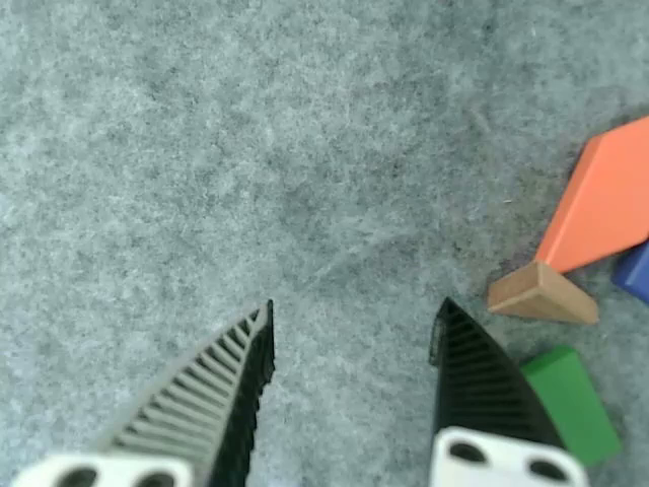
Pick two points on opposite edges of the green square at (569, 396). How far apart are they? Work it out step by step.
Real size ≈ 3.5 cm
Endpoints: (544, 353), (606, 458)
Apparent size = √((606 - 544)² + (458 - 353)²) = 122 px
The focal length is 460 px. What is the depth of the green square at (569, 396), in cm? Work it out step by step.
Distance = focal length · real size / apparent size = 460 · 3.5 / 122 = 13.2 cm
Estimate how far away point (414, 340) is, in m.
0.143
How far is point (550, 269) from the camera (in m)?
0.122
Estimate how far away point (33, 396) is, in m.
0.146
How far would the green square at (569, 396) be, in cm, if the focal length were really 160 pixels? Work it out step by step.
Distance = focal length · real size / apparent size = 160 · 3.5 / 122 = 4.6 cm
